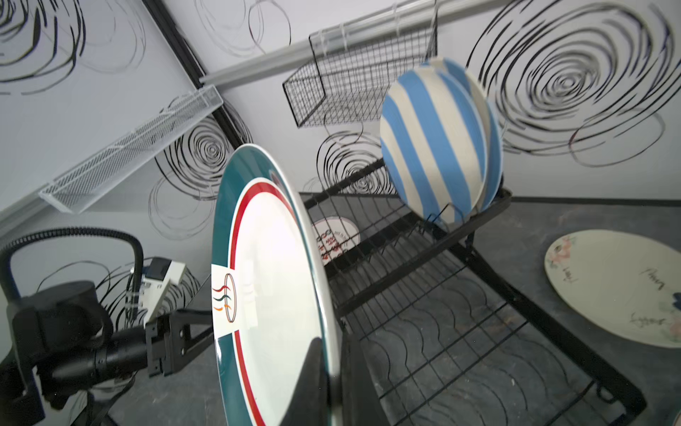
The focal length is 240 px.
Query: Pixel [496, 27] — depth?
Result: 0.428 metres
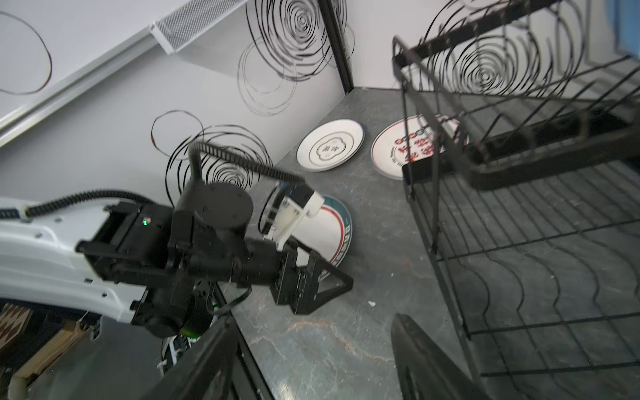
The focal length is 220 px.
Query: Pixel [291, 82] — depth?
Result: 0.722 metres
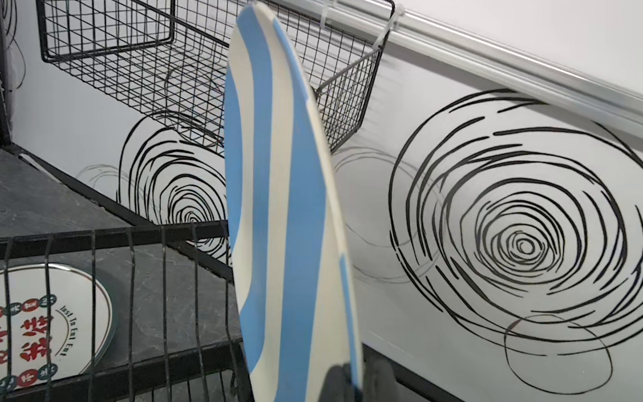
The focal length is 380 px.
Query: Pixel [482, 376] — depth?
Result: 0.528 metres
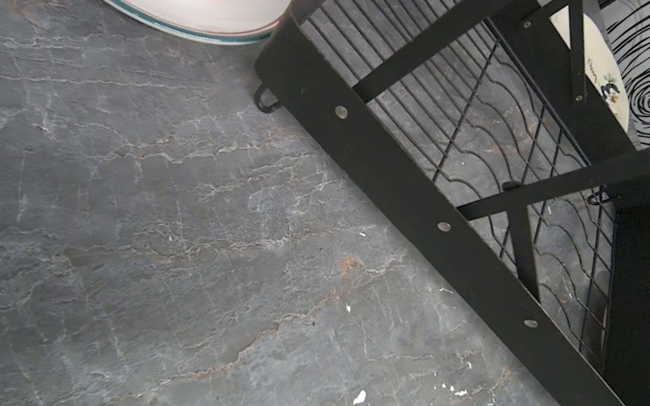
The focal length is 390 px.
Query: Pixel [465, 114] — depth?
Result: 0.360 metres
